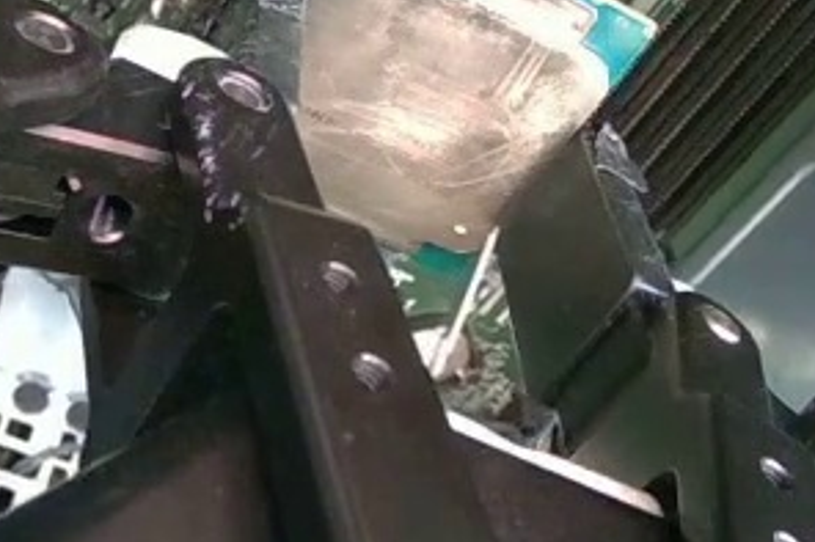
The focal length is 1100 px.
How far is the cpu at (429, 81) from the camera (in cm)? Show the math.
True size ≈ 3.9 cm
Endpoints: (301, 13), (551, 147)
Size in pixels = √((551 − 301)² + (147 − 13)²) = 284 px
Distance = focal length × true size ÷ size in pixels = 1100 × 3.9 ÷ 284 = 15.1 cm
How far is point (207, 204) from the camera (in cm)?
9.8
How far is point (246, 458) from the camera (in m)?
0.074
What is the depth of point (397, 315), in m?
0.087
